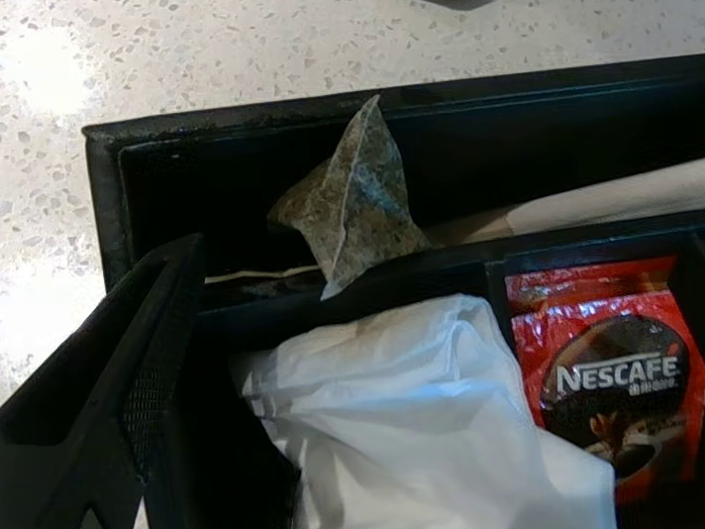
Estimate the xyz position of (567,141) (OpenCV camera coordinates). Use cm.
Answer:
(5.8, -3.3, 16.8)

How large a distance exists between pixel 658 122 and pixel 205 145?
11.8 centimetres

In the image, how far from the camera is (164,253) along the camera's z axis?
4.30 inches

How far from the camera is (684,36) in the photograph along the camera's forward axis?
0.924 ft

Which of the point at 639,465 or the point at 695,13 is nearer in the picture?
the point at 639,465

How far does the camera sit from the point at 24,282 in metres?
0.219

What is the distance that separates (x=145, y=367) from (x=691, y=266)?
0.308ft

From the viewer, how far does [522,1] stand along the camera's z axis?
0.912 feet

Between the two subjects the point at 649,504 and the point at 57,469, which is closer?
the point at 57,469

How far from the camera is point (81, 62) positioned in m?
0.248

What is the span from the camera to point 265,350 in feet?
0.501

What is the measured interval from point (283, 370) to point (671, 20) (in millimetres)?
252

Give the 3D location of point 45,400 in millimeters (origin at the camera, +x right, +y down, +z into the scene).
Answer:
(-38, 17, 80)

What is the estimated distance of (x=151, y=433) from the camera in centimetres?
9.1

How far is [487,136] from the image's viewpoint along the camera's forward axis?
0.521 feet

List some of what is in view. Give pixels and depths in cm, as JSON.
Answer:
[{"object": "pale greyish tea bag", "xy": [351, 202], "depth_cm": 13.1}, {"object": "black tray", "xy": [101, 180], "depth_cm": 13.7}]

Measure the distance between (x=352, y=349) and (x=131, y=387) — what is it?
56 mm
